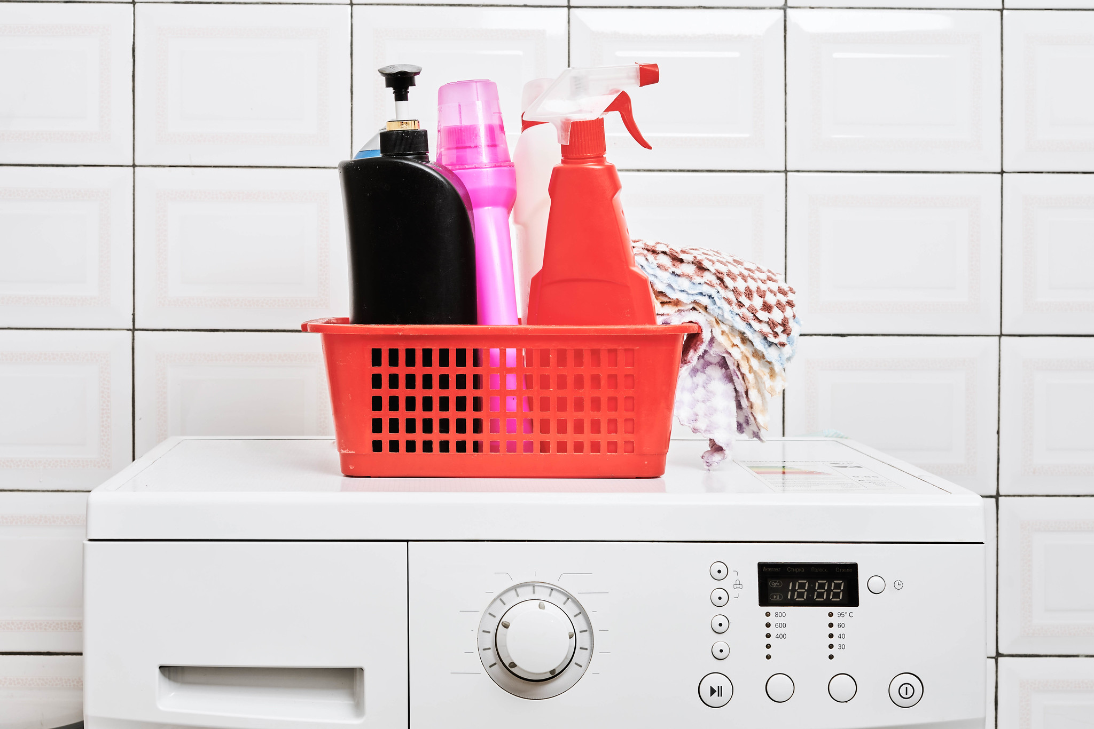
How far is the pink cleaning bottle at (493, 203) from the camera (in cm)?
170.1
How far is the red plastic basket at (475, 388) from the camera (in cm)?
167.7
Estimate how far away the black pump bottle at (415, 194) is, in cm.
165.5
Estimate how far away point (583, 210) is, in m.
1.68
